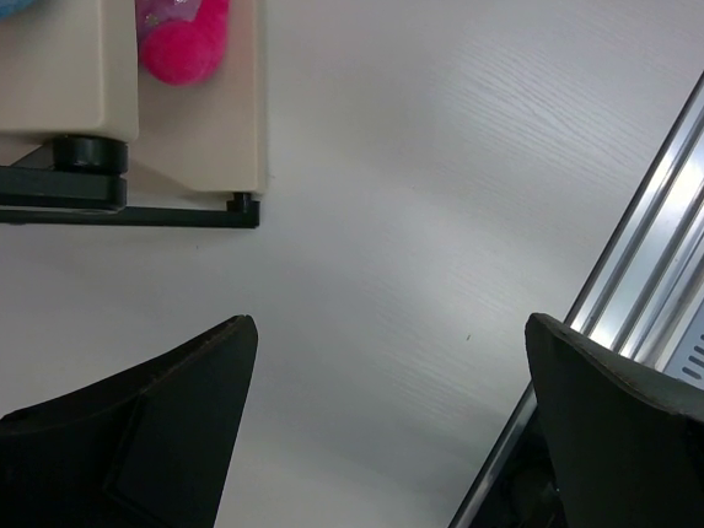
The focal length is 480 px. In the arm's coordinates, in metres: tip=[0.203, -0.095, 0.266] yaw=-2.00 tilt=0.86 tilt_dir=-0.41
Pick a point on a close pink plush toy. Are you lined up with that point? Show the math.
Close pink plush toy: pixel (181, 4)
Going straight down, the gripper lands at: (400, 286)
Offset right in the image ≈ -0.139 m
Offset up in the image ≈ 0.189 m
Image right, in the arm's axes = (cos(yaw), sin(yaw)) = (cos(-2.00), sin(-2.00)) = (-0.416, -0.909)
Image up, in the arm's axes = (-sin(yaw), cos(yaw)) = (0.909, -0.416)
Move = offset right * image right + offset up * image up = -0.139 * (-0.416, -0.909) + 0.189 * (0.909, -0.416) = (0.230, 0.048) m
Target = tip + move = (0.203, -0.095) + (0.230, 0.048) = (0.433, -0.047) m
Length of the move = sqrt(0.230^2 + 0.048^2) = 0.235 m
Lined up (within 0.02 m)? 0.235 >= 0.02, so no
